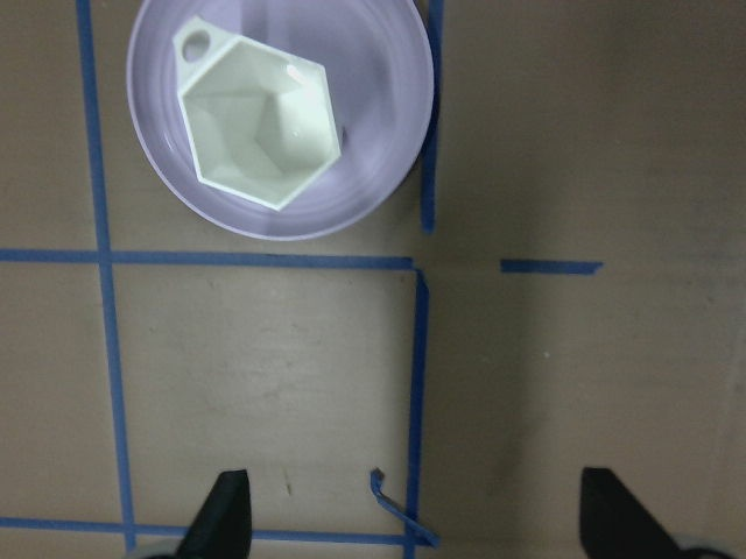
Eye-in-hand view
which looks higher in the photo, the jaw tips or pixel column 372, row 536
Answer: The jaw tips are higher in the photo.
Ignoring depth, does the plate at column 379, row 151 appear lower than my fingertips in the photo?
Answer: No.
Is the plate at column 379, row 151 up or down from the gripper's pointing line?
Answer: It's up.
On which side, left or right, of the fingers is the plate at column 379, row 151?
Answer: Left, that's it.
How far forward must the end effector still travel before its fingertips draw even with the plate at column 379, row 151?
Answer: 0.225 m.
